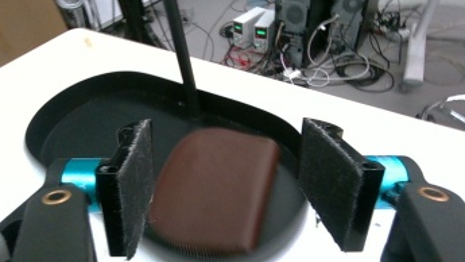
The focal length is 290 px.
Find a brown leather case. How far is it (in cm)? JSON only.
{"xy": [214, 181], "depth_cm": 22.1}
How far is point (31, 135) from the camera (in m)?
0.303
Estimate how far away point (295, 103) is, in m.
0.319
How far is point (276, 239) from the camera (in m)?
0.193
